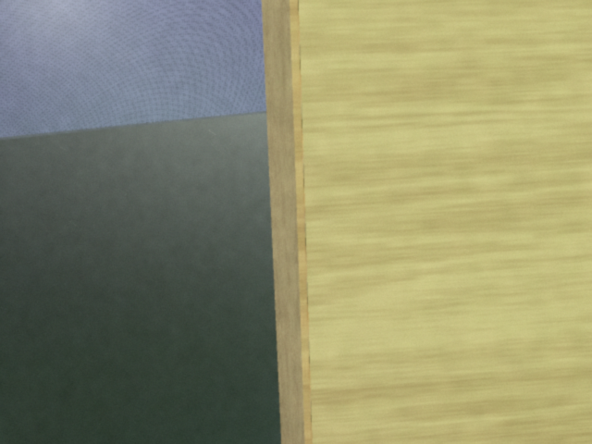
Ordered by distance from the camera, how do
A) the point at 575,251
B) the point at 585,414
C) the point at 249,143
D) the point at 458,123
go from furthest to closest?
1. the point at 249,143
2. the point at 585,414
3. the point at 575,251
4. the point at 458,123

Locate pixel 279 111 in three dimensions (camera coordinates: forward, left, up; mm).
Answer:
(448, 10, 66)

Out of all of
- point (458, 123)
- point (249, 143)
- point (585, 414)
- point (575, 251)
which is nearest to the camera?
point (458, 123)

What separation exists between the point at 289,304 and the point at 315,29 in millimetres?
181

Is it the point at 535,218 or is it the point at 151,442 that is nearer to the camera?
the point at 535,218

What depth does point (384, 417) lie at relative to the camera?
0.414 m

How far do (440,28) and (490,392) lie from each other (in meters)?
0.200

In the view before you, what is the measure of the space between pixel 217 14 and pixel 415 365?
3.661 metres

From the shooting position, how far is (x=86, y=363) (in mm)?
1036

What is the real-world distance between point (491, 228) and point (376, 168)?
7.0cm

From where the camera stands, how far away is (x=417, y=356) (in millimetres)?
406

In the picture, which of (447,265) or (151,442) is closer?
(447,265)

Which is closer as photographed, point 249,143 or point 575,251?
point 575,251

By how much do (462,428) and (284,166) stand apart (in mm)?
180

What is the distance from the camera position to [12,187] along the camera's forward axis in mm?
937

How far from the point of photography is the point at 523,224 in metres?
0.390

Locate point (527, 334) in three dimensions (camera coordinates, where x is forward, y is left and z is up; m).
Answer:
(0.409, -0.126, -0.061)

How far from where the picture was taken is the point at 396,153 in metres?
0.372

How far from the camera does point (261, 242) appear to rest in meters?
1.102

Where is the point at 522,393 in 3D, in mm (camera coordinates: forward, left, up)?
(419, -126, -96)

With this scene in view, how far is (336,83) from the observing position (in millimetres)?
359

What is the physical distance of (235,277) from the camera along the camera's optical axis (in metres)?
1.099

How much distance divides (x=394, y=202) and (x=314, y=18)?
9.9 centimetres
